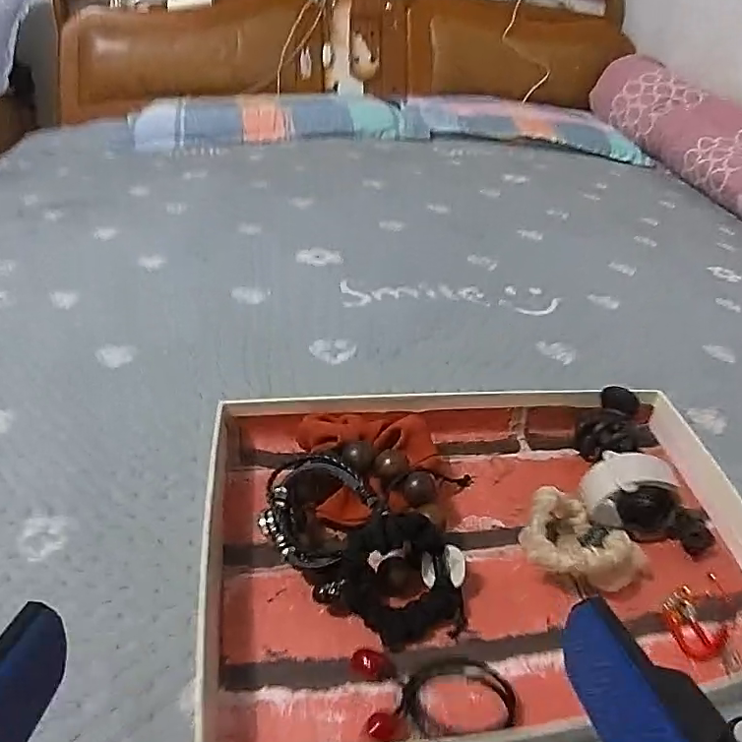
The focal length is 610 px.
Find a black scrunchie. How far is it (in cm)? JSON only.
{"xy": [401, 625], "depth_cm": 28.8}
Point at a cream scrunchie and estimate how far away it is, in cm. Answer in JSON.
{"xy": [554, 531], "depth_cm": 32.5}
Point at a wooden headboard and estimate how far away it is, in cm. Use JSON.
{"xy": [396, 7], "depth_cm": 142.8}
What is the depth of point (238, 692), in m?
0.27
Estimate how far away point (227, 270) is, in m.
0.65
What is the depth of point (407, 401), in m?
0.40
